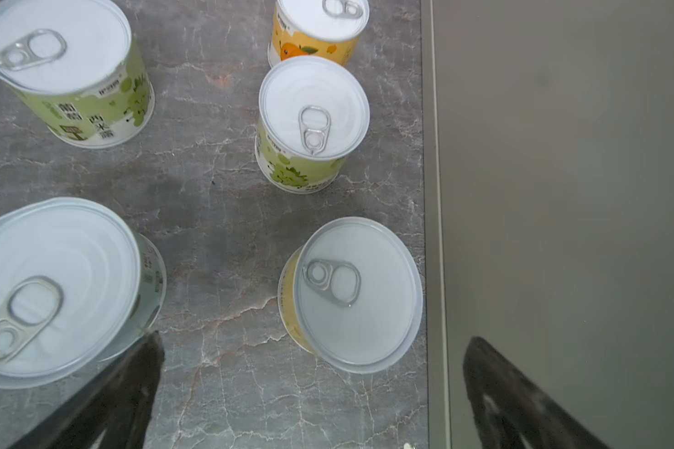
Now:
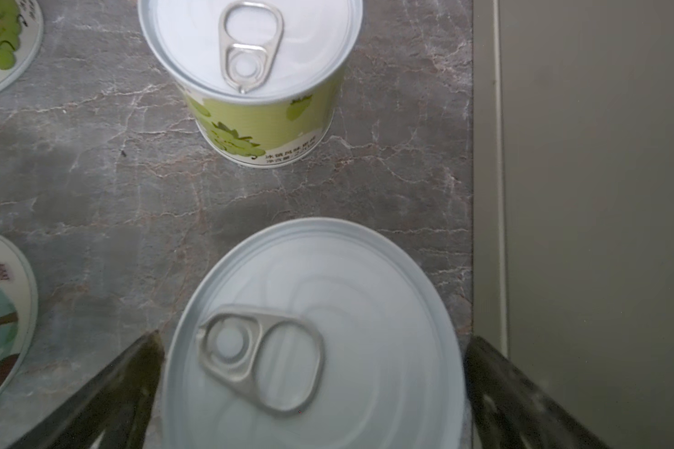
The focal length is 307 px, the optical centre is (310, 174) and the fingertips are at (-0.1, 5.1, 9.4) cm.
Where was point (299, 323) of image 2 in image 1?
[348, 266]
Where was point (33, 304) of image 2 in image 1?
[164, 276]
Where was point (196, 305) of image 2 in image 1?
[303, 256]
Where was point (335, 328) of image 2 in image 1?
[364, 267]
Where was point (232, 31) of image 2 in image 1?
[305, 121]
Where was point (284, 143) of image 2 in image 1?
[320, 179]
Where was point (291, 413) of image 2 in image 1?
[347, 304]
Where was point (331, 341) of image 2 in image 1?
[363, 273]
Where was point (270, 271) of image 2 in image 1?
[334, 241]
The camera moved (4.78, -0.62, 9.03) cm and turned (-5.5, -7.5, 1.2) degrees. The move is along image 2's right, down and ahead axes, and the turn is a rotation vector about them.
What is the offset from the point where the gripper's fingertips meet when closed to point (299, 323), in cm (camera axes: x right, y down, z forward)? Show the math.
Match in image 1: (348, 266)
Lens distortion: small
With the camera's turn undone = (348, 266) rotated by (5.5, 7.5, -1.2) degrees = (390, 235)
Disparity in x = 390 − 299 = 91 px
Pixels from centre = 390 − 310 = 80 px
Depth = (focal length × move right − pixels from centre × move ahead) ÷ disparity = (307 × 4.78 − 80 × 9.03) ÷ 91 = (1467.46 − 722.4) ÷ 91 = 745.06 ÷ 91 = 8.2 cm
Right of the camera ≈ -0.3 cm
Down from the camera ≈ 3.7 cm
From the fingertips = (right, down, depth) − fingertips = (-0.3, 3.7, 8.2) − (-0.1, 5.1, 9.4) = (-0.2, -1.4, -1.2) cm
Would the fingertips close on that exact spot? maybe
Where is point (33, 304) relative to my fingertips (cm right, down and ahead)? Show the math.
Match in image 1: (164, 276)
Lens distortion: small
With the camera's turn undone = (164, 276) rotated by (5.5, 7.5, -1.2) degrees = (215, 242)
Disparity in x = 215 − 33 = 182 px
Pixels from centre = 215 − 310 = -95 px
Depth = (focal length × move right − pixels from centre × move ahead) ÷ disparity = (307 × 4.78 − (-95) × 9.03) ÷ 182 = (1467.46 − (-857.85)) ÷ 182 = 2325.31 ÷ 182 = 12.8 cm
Right of the camera ≈ -11.6 cm
Down from the camera ≈ 5.1 cm
From the fingertips = (right, down, depth) − fingertips = (-11.6, 5.1, 12.8) − (-0.1, 5.1, 9.4) = (-11.5, 0.0, 3.4) cm
Would the fingertips close on that exact spot? no
